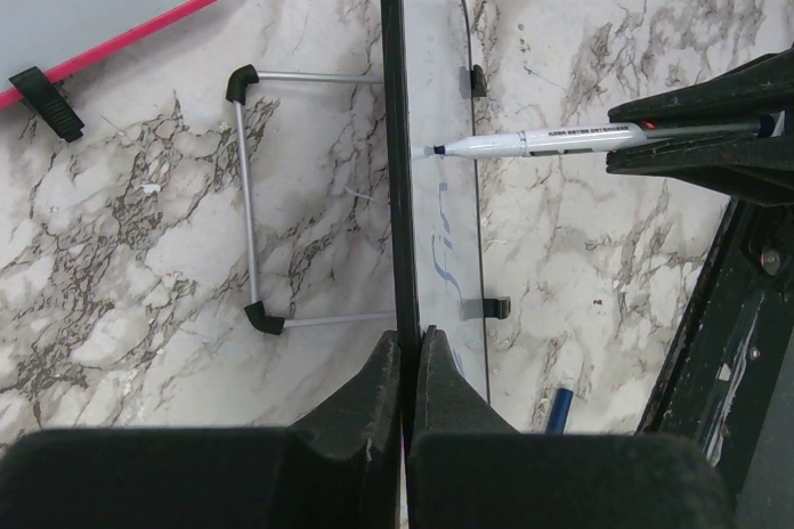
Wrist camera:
The sideways correction needed to align the end effector with the marker at (607, 137) is 6.9cm to the right.
For the fingertips to be even with the marker at (607, 137), the arm must advance 7.3cm.
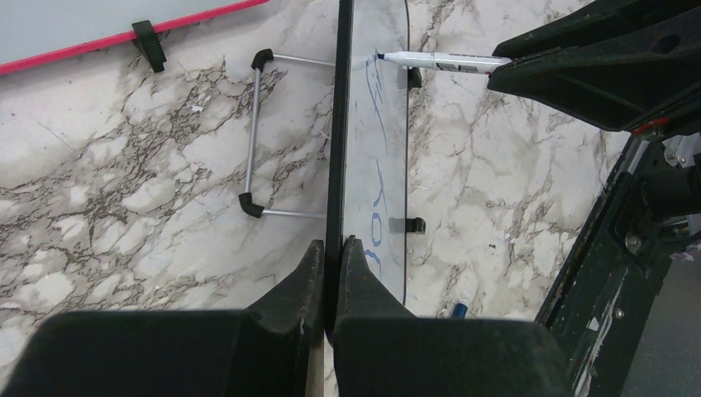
The sideways correction needed to align the end effector with the whiteboard at (52, 29) is 20.1cm to the left.
For the fingertips to be even with the whiteboard at (52, 29), the arm must advance 17.1cm.
